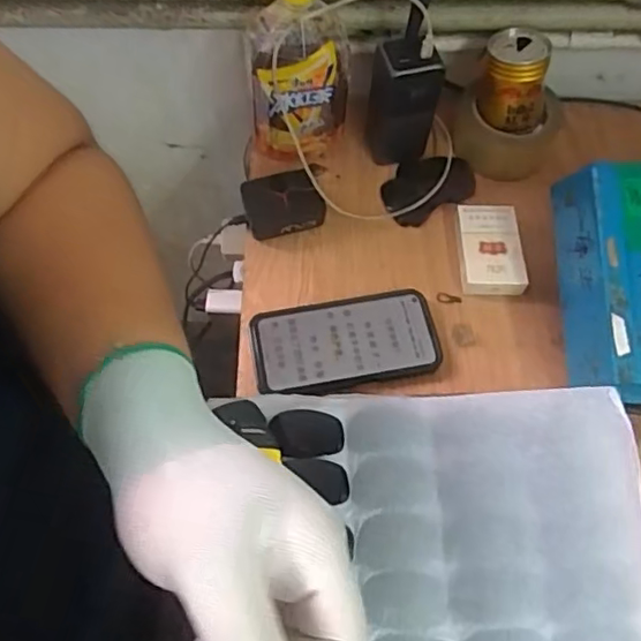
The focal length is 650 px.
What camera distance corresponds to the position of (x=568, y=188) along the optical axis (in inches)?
21.44

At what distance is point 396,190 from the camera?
26.45 inches

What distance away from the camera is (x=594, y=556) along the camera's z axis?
0.414 meters

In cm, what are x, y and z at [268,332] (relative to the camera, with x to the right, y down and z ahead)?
(-4.8, 1.0, 58.8)

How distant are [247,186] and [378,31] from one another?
0.669 feet

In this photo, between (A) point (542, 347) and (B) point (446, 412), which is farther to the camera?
(A) point (542, 347)

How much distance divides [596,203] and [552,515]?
0.245 meters

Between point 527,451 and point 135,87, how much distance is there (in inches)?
23.13

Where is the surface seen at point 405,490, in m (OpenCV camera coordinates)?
(0.056, 0.112, 0.440)

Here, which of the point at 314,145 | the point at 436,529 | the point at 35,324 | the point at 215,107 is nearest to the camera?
the point at 35,324

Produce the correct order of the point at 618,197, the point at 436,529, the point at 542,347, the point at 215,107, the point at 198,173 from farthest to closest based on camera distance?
the point at 198,173 > the point at 215,107 > the point at 542,347 > the point at 618,197 > the point at 436,529

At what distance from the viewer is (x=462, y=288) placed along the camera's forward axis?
627 millimetres

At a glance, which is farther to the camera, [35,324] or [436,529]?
[436,529]

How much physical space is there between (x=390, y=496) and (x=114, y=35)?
1.778 feet

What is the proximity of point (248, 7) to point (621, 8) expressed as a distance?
1.182ft

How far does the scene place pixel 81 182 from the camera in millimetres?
353

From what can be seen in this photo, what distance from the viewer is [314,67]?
1.861 feet

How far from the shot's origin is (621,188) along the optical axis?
0.515m

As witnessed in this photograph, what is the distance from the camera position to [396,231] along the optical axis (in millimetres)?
649

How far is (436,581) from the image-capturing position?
421 millimetres

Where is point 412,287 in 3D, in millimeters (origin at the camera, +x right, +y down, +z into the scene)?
(86, -32, 615)

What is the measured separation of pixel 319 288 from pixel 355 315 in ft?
0.174
